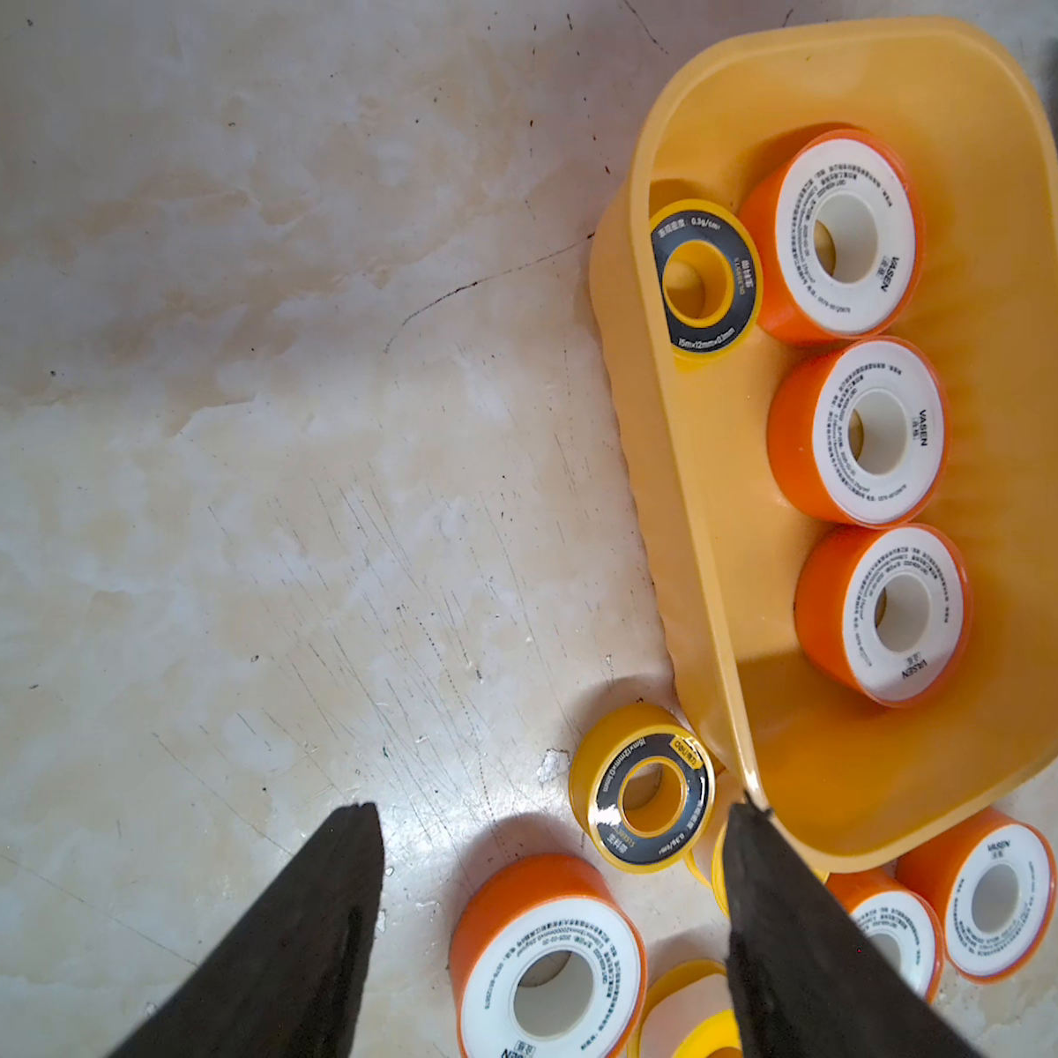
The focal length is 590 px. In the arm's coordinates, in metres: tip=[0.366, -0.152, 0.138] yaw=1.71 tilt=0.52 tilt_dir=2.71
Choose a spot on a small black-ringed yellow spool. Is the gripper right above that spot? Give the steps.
Small black-ringed yellow spool: pixel (640, 747)
Spot straight below the gripper: (437, 653)
Gap right in the image ≈ 0.072 m
Gap up in the image ≈ -0.035 m
Image right, in the arm's axes = (cos(yaw), sin(yaw)) = (cos(1.71), sin(1.71)) = (-0.139, 0.990)
Image up, in the arm's axes = (-sin(yaw), cos(yaw)) = (-0.990, -0.139)
Move = gap right · image right + gap up · image up = 0.072 · (-0.139, 0.990) + (-0.035) · (-0.990, -0.139) = (0.025, 0.076) m
New position = tip + move = (0.366, -0.152) + (0.025, 0.076) = (0.391, -0.076) m
Length of the move = √(0.025² + 0.076²) = 0.080 m
Lined up (within 0.02 m)? 0.080 ≥ 0.02, so no
